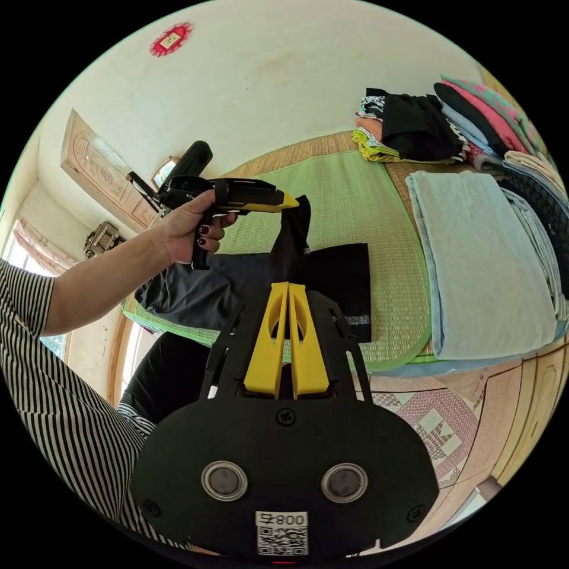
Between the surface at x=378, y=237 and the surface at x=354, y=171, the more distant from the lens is the surface at x=354, y=171.
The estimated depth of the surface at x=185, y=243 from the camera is 18.4 cm.
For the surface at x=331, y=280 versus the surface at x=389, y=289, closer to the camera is the surface at x=389, y=289.
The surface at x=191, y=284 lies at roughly 38.9 cm from the camera.
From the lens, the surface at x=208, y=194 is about 16.1 cm away.
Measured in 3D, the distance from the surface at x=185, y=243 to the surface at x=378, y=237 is 29.3 cm.
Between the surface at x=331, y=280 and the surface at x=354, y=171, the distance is 32.3 cm.
